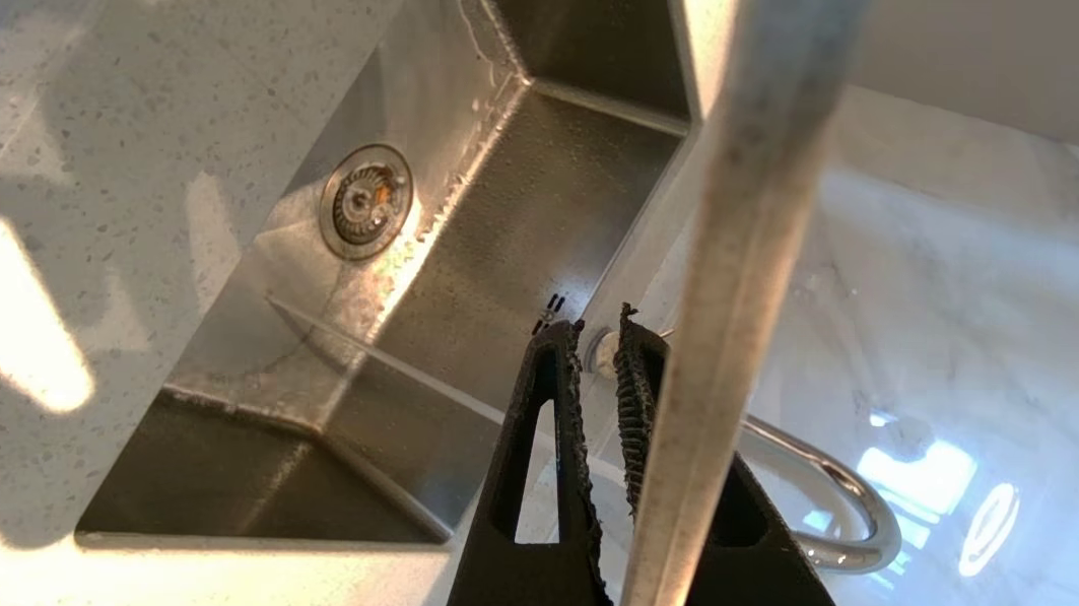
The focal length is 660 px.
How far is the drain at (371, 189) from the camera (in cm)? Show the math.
Physical size ≈ 11.7 cm
Endpoints: (339, 255), (392, 148)
Size in the image = sqrt((392 - 339)^2 + (255 - 148)^2) = 119 px
Depth = focal length * physical size / size in the image = 660 * 11.7 / 119 = 64.9 cm
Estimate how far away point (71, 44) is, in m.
0.207
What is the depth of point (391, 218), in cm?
68.3
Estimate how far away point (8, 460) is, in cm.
24.5
